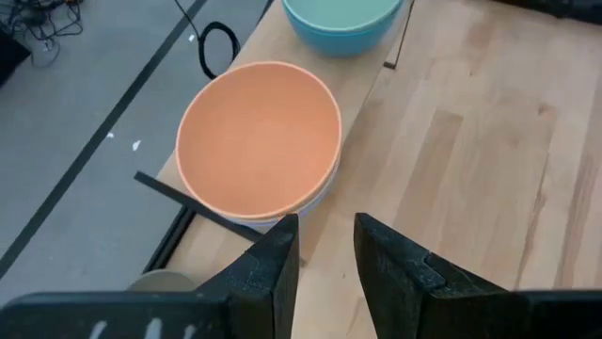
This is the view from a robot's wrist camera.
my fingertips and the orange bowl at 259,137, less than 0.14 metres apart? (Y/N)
N
